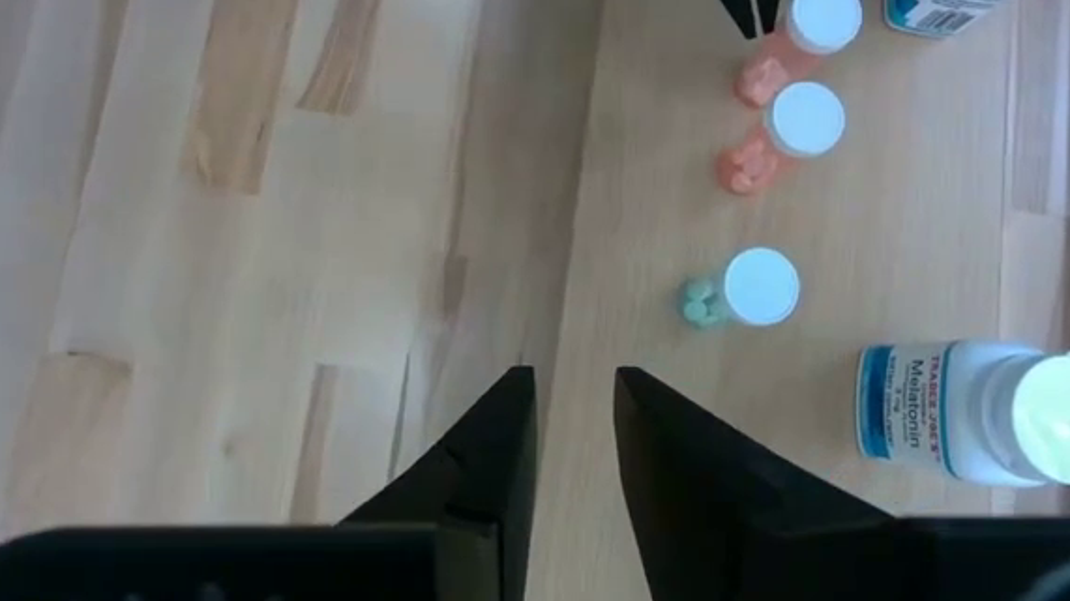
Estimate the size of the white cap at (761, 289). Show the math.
Physical size ≈ 2.6 cm
Edges: (761, 248), (761, 324)
Size in the image = 324 - 248 = 76 px
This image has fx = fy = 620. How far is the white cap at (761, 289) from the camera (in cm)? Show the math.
Distance = focal length · physical size / size in the image = 620 · 2.6 / 76 = 21.2 cm
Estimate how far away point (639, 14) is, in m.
0.28
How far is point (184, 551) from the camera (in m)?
0.04
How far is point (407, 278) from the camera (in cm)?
31.0
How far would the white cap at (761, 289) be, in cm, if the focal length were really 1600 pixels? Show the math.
Distance = focal length · physical size / size in the image = 1600 · 2.6 / 76 = 54.7 cm
